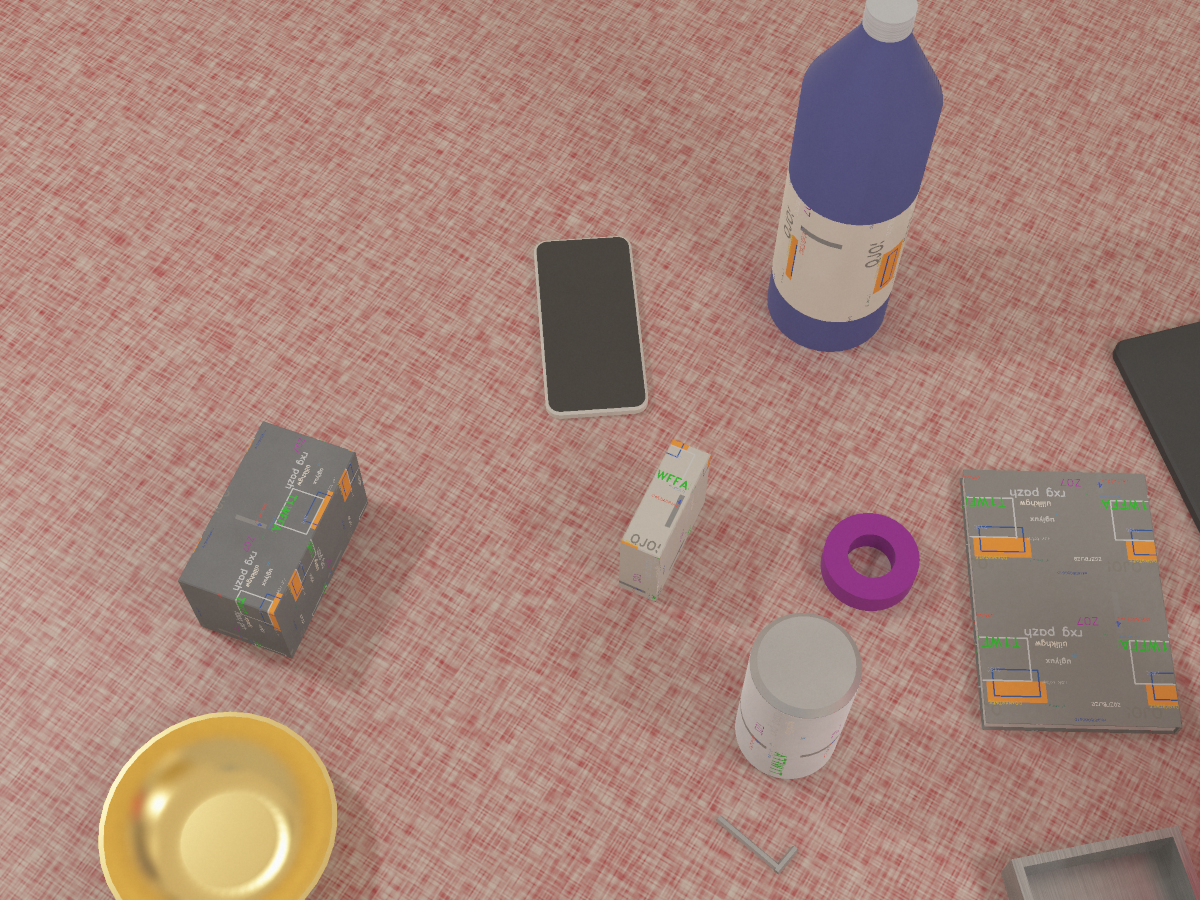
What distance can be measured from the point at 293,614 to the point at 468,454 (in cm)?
17.9

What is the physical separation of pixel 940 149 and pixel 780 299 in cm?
21.6

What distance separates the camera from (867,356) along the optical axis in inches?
48.79

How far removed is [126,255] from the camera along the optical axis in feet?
4.194

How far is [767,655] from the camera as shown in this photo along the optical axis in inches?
39.23

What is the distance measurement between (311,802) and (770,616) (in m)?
0.323

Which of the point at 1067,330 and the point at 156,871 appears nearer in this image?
the point at 156,871

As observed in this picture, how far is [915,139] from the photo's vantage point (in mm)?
1040

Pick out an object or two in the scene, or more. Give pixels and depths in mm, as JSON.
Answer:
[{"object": "phone", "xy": [590, 328], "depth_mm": 1240}, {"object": "hex key", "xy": [758, 850], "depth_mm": 1060}]

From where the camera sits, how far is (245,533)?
42.70 inches

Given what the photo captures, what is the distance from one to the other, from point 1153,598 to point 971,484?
14.1 centimetres

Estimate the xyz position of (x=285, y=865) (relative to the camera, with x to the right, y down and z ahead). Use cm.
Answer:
(-19.5, 25.7, 105.3)

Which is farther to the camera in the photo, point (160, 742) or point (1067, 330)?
point (1067, 330)

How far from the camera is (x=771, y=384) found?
1227 millimetres

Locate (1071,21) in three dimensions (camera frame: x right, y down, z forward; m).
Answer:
(0.387, -0.352, 1.396)

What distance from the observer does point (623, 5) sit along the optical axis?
1.401m

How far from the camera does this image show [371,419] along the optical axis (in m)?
1.212

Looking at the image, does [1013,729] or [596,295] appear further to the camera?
[596,295]
